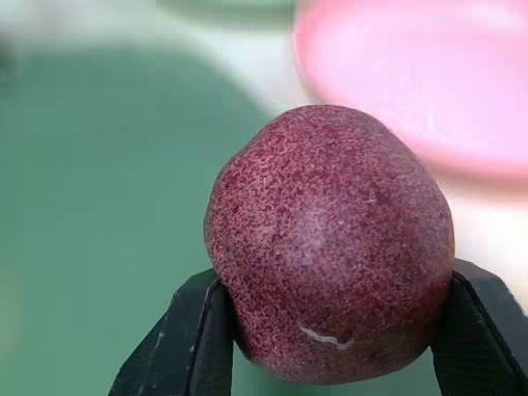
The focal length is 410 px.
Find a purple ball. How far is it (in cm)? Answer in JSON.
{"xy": [328, 222], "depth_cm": 7.1}
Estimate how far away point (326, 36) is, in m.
0.27
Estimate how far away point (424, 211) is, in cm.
7.5
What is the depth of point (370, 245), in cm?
7.0
